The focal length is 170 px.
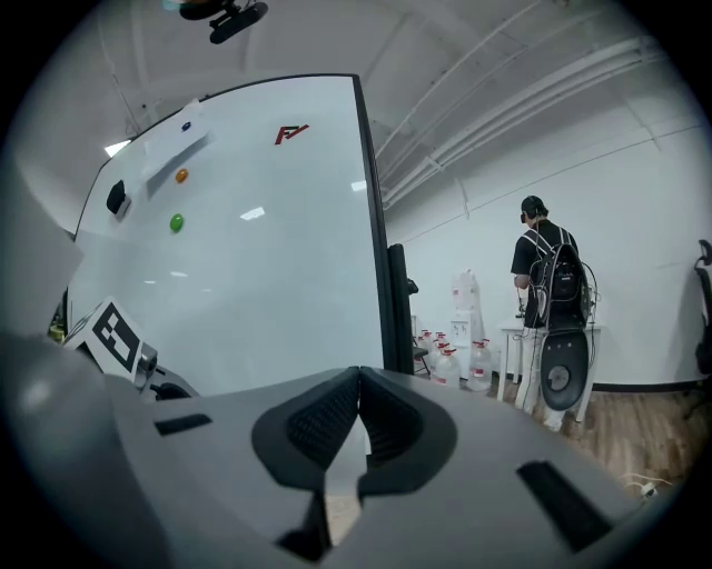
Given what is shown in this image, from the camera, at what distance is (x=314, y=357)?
0.675 ft

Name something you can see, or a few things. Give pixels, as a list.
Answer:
- backpack (550, 277)

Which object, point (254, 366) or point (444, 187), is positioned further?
point (444, 187)

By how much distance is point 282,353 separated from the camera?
0.658ft

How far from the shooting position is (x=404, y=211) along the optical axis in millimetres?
3168

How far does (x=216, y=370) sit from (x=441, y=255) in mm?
2779

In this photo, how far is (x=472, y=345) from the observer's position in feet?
5.622

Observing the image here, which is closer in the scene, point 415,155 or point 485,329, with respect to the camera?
point 485,329

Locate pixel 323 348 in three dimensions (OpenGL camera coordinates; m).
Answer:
(-0.046, -0.085, -0.209)

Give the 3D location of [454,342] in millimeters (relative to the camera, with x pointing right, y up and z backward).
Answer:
(1223, -760, -1924)

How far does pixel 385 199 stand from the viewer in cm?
284.7

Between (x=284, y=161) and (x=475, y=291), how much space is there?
2.369 m

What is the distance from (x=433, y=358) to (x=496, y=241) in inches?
63.88

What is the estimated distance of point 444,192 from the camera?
7.753 ft

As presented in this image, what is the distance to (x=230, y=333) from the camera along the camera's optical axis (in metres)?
0.193

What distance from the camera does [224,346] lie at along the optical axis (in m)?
0.190

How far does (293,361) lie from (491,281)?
234.1 centimetres

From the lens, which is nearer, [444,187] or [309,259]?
[309,259]
